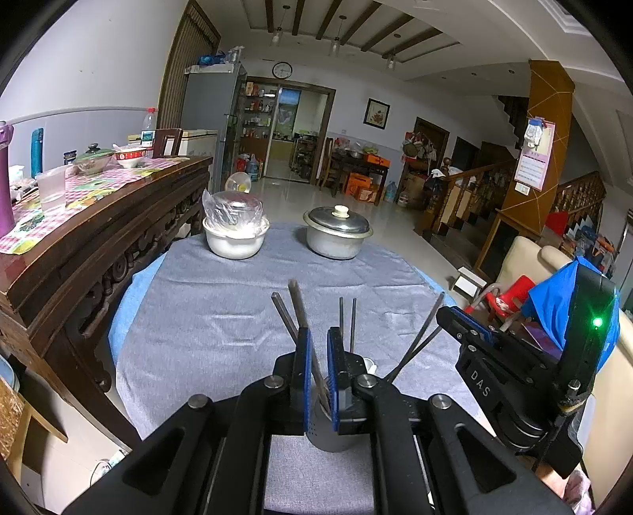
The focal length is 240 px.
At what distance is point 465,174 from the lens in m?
2.77

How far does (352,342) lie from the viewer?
0.45m

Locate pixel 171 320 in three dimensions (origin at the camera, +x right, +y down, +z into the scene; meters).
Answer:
(-0.270, 0.090, 0.390)

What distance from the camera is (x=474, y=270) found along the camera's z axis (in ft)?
7.05

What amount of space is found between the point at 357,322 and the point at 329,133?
4.67m

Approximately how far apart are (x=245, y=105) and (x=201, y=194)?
13.241ft

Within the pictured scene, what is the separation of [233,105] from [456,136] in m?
4.84

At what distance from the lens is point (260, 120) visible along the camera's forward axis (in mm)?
3934

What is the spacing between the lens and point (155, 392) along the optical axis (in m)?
0.27

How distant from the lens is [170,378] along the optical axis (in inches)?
11.62

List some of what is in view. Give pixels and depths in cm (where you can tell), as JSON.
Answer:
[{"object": "round table", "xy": [217, 316], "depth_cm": 43.3}, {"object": "dark wooden sideboard", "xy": [98, 221]}, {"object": "lidded aluminium pot", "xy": [337, 233], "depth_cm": 66.7}, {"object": "plastic-wrapped bowl", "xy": [236, 237], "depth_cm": 55.8}, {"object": "grey perforated utensil holder", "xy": [329, 435], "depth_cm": 23.4}]

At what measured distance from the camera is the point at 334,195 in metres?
4.19

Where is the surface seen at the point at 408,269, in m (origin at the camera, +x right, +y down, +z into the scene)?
(0.316, -0.010, 0.786)

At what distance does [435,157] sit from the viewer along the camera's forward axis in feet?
15.08

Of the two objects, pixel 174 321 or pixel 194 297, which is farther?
pixel 194 297

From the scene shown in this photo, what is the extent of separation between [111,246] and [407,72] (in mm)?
5062

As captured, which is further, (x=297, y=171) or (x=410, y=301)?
(x=297, y=171)

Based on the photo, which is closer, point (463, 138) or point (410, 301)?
point (410, 301)
